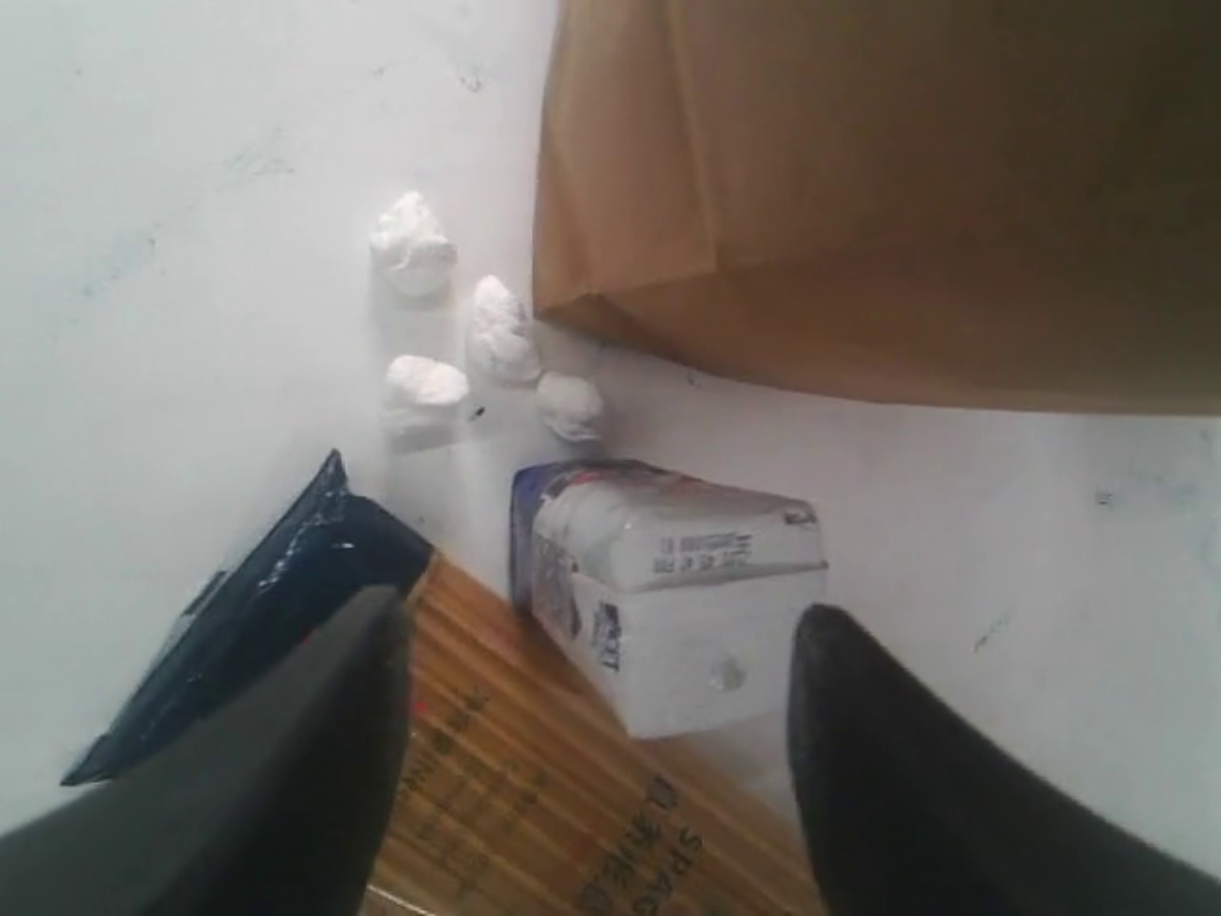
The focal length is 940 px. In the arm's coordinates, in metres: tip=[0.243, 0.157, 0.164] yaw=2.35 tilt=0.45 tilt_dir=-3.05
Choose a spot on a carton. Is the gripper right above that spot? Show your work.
Carton: pixel (666, 590)
Going straight down, the gripper lands at: (438, 516)
Gap right in the picture ≈ 0.024 m
Gap up in the picture ≈ 0.000 m
Picture right, in the arm's axes = (cos(yaw), sin(yaw)) = (cos(2.35), sin(2.35)) = (-0.703, 0.711)
Picture up, in the arm's axes = (-sin(yaw), cos(yaw)) = (-0.711, -0.703)
Move = gap right × picture right + gap up × picture up = 0.024 × (-0.703, 0.711) + 0.000 × (-0.711, -0.703) = (-0.017, 0.017) m
New position = tip + move = (0.243, 0.157) + (-0.017, 0.017) = (0.226, 0.174) m
Distance to move = √((-0.017)² + 0.017²) = 0.024 m
Lined up (within 0.02 m)? 0.024 ≥ 0.02, so no
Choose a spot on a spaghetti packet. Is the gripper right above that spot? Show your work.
Spaghetti packet: pixel (554, 804)
Going straight down, the gripper lands at: (438, 516)
Gap right in the picture ≈ 0.028 m
Gap up in the picture ≈ -0.074 m
Picture right, in the arm's axes = (cos(yaw), sin(yaw)) = (cos(2.35), sin(2.35)) = (-0.703, 0.711)
Picture up, in the arm's axes = (-sin(yaw), cos(yaw)) = (-0.711, -0.703)
Move = gap right × picture right + gap up × picture up = 0.028 × (-0.703, 0.711) + (-0.074) × (-0.711, -0.703) = (0.033, 0.072) m
New position = tip + move = (0.243, 0.157) + (0.033, 0.072) = (0.276, 0.229) m
Distance to move = √(0.033² + 0.072²) = 0.079 m
Lined up (within 0.02 m)? 0.079 ≥ 0.02, so no
